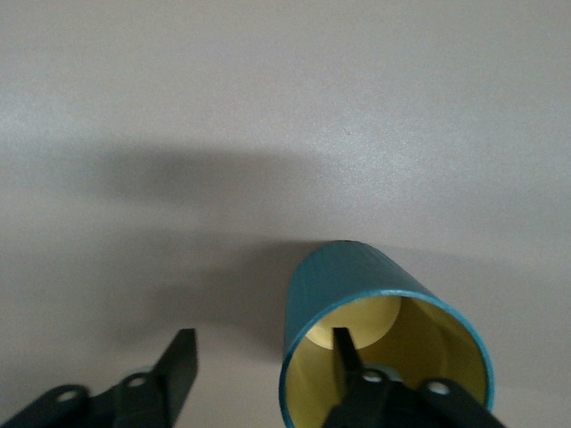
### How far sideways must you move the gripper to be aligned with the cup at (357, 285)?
Something like 1.5 in right.

